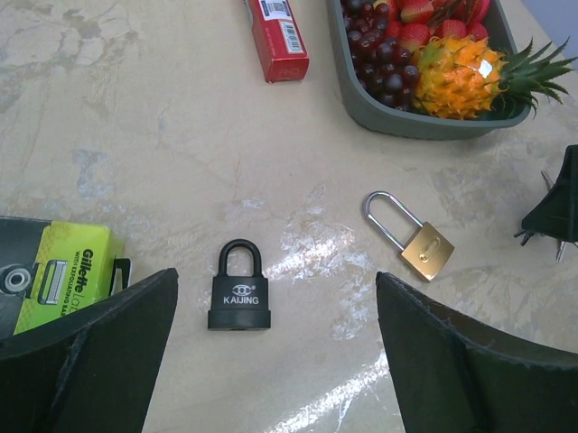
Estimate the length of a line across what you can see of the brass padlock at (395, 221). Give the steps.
True size ≈ 11.4 cm
Opposite edges: (368, 196), (442, 266)
Apparent size = √((442 − 368)² + (266 − 196)²) = 102 px
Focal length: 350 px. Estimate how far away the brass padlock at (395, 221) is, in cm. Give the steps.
Depth = focal length × true size / apparent size = 350 × 11.4 / 102 = 39.1 cm
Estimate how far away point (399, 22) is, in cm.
47.6
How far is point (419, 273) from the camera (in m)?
0.390
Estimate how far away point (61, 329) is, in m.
0.082
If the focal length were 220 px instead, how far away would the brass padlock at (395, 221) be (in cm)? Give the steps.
Depth = focal length × true size / apparent size = 220 × 11.4 / 102 = 24.6 cm
